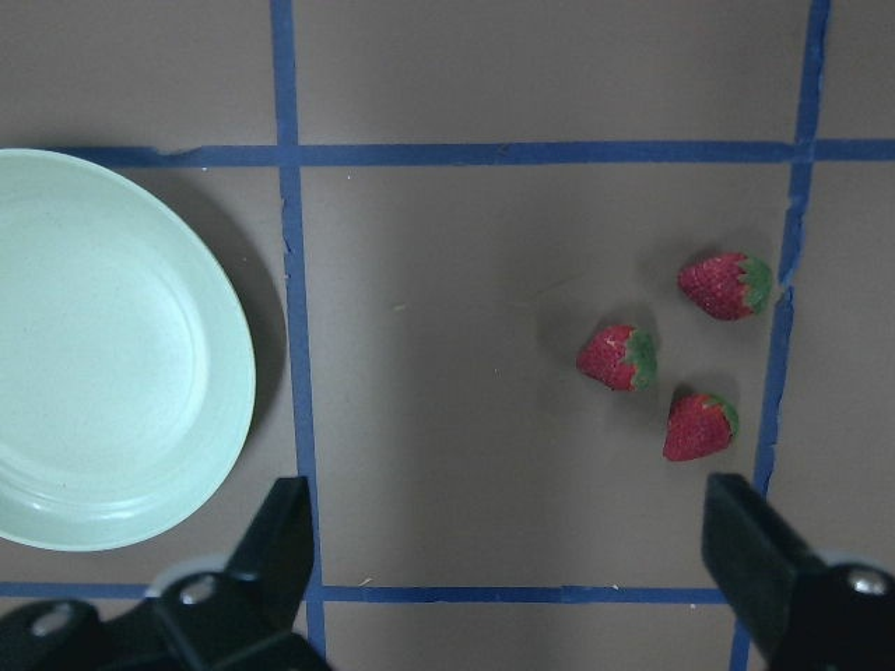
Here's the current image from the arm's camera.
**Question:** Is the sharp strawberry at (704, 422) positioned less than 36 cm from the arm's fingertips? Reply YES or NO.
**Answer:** YES.

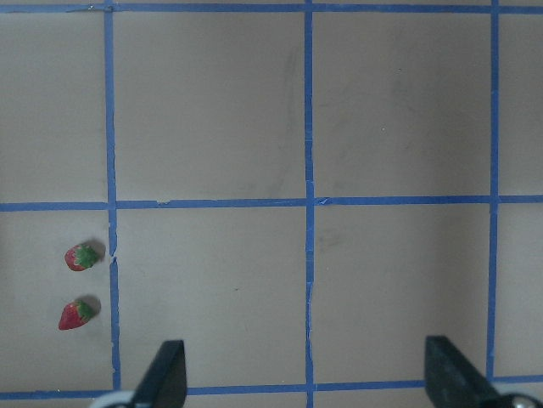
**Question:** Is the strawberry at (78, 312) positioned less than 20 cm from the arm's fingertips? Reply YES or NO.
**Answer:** NO.

